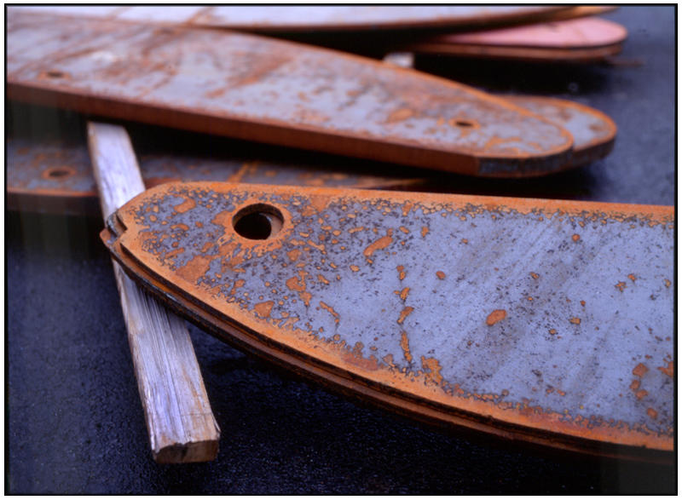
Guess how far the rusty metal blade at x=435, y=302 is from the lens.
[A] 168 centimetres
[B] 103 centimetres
[B] 103 centimetres

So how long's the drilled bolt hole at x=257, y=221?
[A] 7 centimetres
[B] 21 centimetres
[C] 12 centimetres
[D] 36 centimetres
[A] 7 centimetres

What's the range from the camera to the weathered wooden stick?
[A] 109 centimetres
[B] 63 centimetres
[A] 109 centimetres

